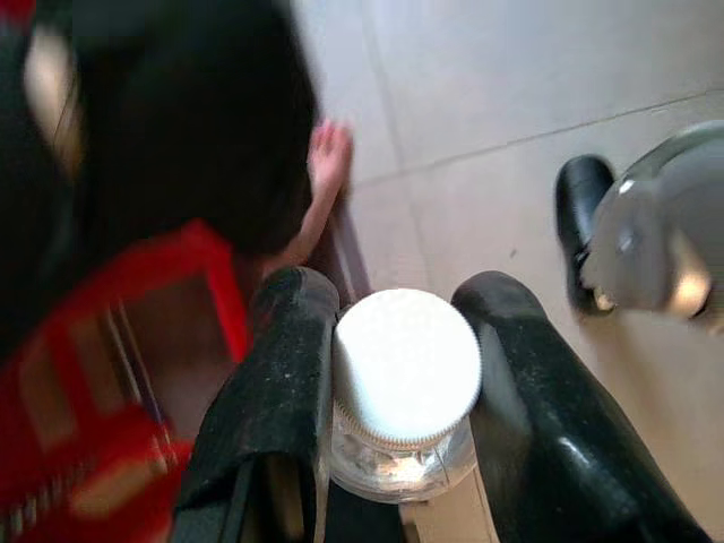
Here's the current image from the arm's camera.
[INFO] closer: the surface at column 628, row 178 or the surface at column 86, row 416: the surface at column 628, row 178
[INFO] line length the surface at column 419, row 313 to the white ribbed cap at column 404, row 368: 1.0cm
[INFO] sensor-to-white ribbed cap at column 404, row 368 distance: 7.8cm
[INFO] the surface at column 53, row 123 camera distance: 18.4cm
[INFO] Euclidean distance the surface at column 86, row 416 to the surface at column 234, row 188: 69.0cm
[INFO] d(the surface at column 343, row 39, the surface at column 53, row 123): 50.9cm
